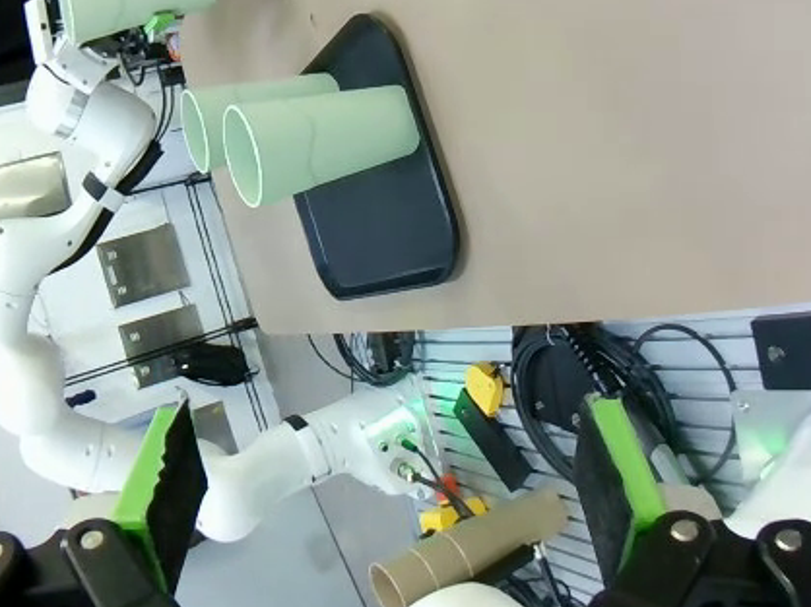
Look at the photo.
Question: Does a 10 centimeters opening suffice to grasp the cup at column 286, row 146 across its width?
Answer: yes

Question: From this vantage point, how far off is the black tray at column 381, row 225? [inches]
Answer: 29 inches

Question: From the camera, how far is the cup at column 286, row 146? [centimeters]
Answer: 55 centimeters

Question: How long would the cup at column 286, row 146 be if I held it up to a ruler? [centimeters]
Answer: 17 centimeters

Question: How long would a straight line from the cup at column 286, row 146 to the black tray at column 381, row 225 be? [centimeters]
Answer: 21 centimeters

